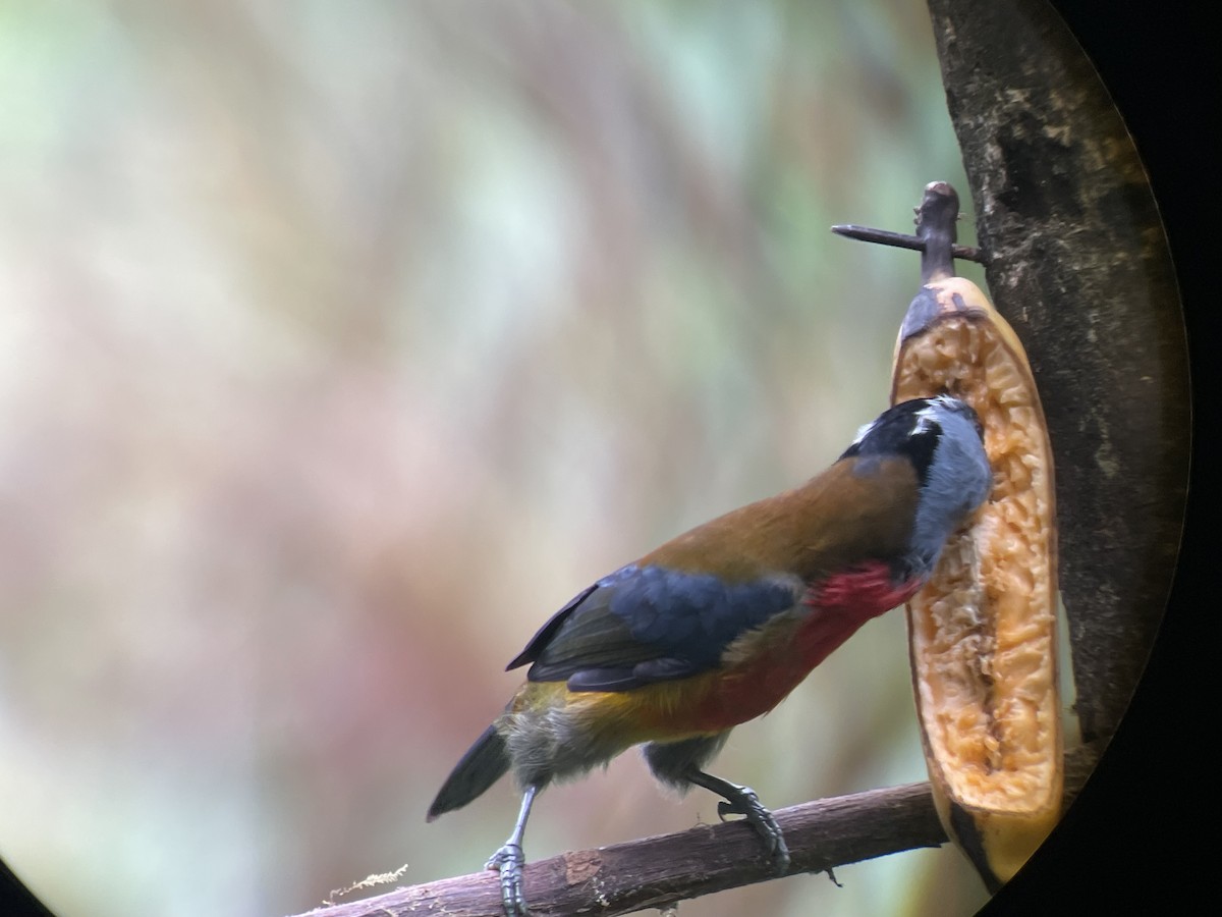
**Would the banana go between two walls 9 cm apart? Return a boolean.**
true

**What is the length of the banana at its widest or tallest, whichever is longer?**
The span of the banana along its longest direction is 19.0 cm.

**Depth reading at the banana?**
The range from the camera to the banana is 34.7 cm.

